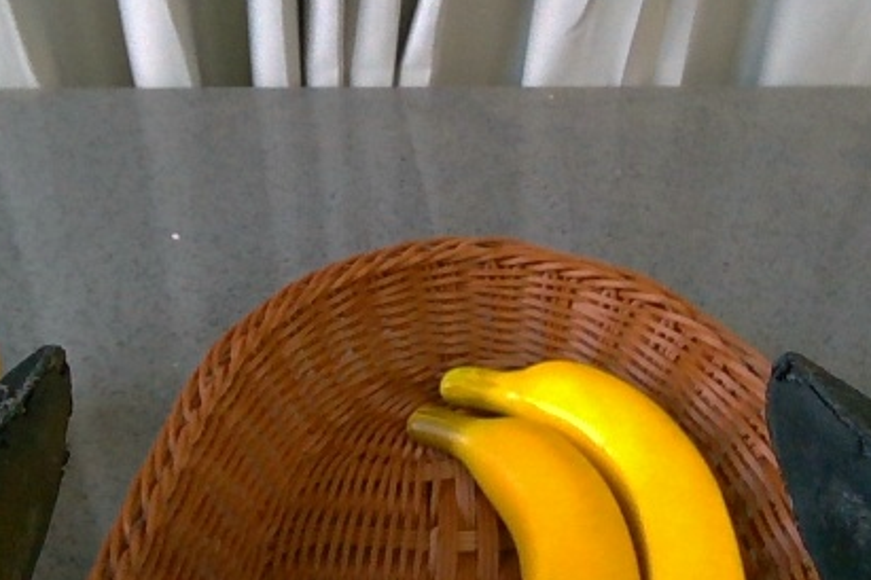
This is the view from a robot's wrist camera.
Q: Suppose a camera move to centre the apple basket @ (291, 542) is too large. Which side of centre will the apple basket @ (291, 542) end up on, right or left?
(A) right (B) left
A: (A) right
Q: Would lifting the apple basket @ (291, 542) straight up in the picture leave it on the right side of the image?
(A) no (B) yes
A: (A) no
